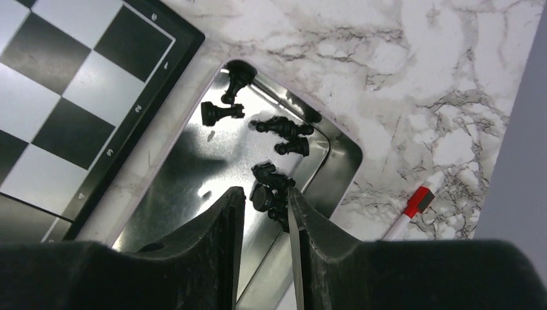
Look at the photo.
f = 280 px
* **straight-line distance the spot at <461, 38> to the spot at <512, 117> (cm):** 12.2
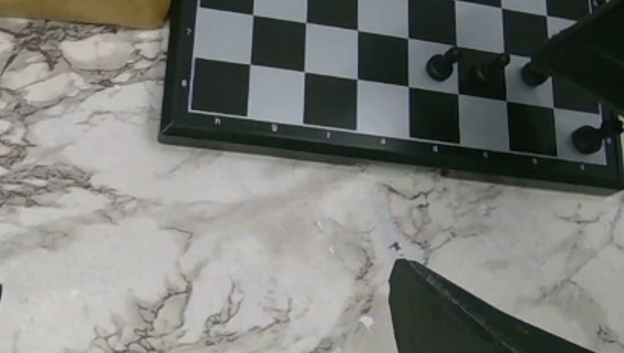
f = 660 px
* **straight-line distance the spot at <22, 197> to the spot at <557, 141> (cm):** 31.2
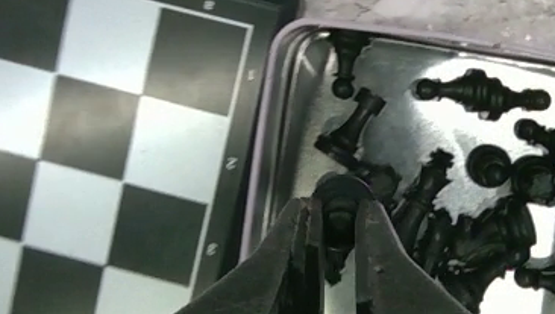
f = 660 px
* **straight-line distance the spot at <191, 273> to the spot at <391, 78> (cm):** 10.0
